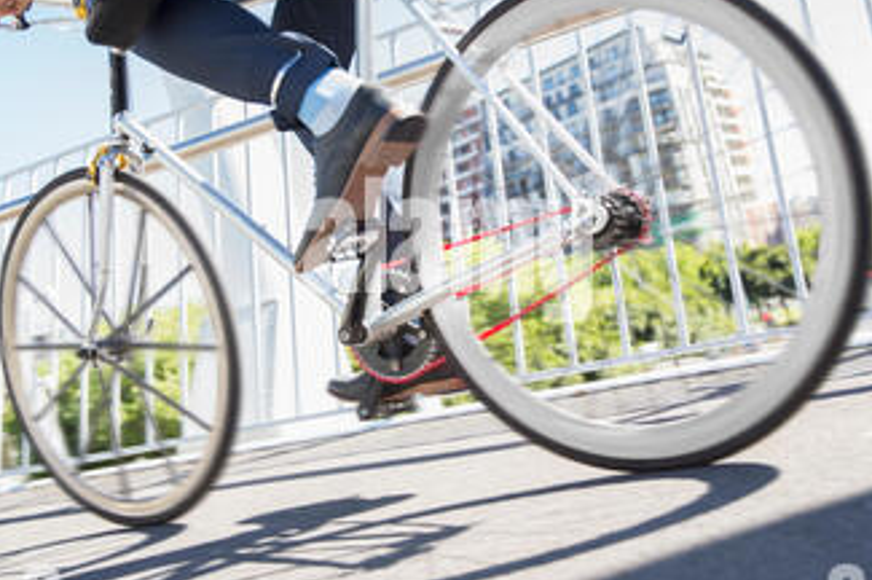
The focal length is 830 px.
Tell me the width of the black dress shoe seen at (355, 167) in the real world.
Answer:
The black dress shoe seen at (355, 167): about 0.10 metres.
How long is the black dress shoe seen at (355, 167) in actual size?
Answer:
Probably 0.27 metres.
Compute the depth of the bicycle spoke seen at (114, 425) in camera coordinates.
Answer:
Close to 1.68 metres.
Distance of the bicycle rear wheel seen at (685, 194) from the lens?
Answer:
Around 1.28 metres.
